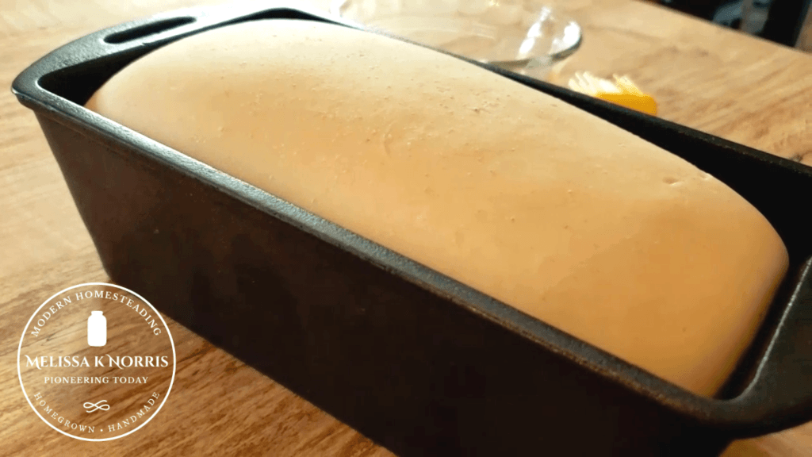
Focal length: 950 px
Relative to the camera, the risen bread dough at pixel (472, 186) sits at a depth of 25.7 centimeters.
